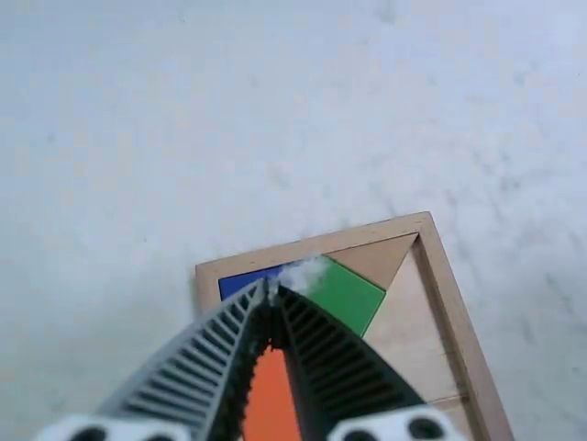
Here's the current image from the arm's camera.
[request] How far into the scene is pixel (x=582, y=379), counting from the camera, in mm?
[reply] Close to 174mm.
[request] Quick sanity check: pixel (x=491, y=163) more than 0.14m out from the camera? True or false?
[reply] True
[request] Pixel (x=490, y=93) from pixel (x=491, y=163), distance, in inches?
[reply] 1.6in
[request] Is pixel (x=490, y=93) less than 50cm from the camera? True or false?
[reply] True
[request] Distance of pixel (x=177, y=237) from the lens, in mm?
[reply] Approximately 197mm.
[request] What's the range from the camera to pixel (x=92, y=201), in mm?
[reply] Estimated at 204mm.
